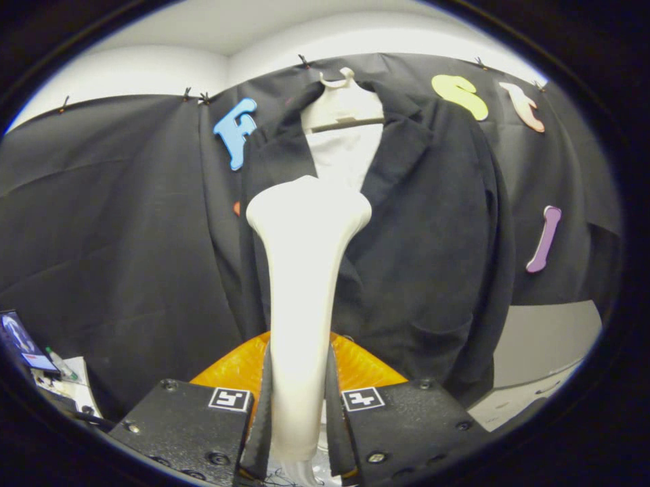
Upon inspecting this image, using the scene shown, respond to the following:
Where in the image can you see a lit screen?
(19, 341)

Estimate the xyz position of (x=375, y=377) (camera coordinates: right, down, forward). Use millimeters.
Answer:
(26, 73, 83)

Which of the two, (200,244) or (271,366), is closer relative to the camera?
(271,366)

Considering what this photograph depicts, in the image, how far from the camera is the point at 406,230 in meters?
0.263

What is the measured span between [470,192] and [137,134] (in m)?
1.108

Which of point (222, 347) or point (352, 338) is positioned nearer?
point (352, 338)

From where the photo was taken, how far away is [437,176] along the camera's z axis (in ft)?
0.796

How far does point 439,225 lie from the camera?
0.249 m

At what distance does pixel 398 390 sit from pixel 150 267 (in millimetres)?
949

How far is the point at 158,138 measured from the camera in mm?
632

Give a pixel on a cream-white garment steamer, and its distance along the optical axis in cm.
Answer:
(302, 270), 12.5 cm

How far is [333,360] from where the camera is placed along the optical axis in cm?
9.9

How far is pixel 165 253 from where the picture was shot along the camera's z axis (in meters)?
0.730

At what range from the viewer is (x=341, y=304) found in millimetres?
307

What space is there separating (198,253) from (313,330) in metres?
0.962

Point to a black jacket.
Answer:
(424, 258)

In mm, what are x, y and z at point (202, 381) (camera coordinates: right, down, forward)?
(-53, 72, 66)

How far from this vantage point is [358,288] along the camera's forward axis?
292 mm

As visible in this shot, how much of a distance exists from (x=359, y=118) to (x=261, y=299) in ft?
1.364

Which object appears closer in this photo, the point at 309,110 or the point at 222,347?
the point at 309,110

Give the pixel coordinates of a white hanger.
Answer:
(344,105)
